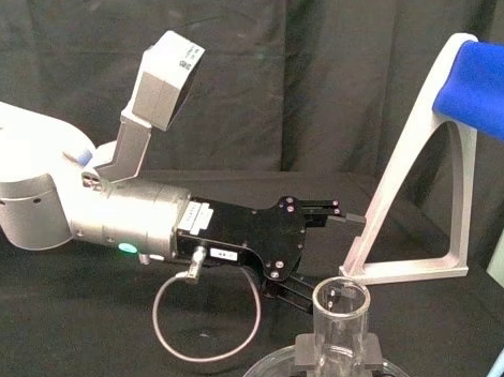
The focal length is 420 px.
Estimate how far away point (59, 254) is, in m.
0.478
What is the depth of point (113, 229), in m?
0.313
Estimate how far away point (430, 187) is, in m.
0.892
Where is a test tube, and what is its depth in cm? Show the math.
Location: (340, 299)
Edge pixels: (315, 355), (365, 355)
Size in pixels = 365 - 315 = 50 px
Real size ≈ 1.6 cm
Distance = focal length × real size / size in pixels = 420 × 1.6 / 50 = 13.4 cm
